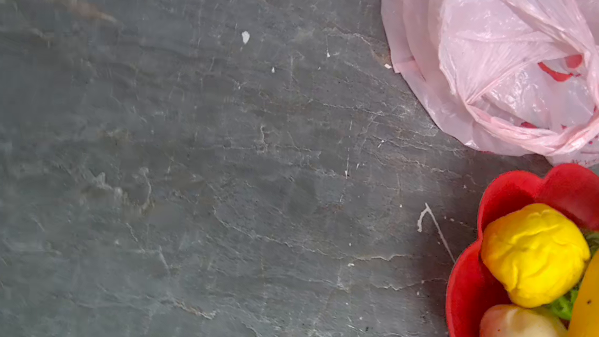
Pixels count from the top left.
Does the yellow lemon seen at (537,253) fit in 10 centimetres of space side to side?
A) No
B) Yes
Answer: B) Yes
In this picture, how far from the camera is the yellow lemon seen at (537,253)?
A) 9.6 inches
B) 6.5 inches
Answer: A) 9.6 inches
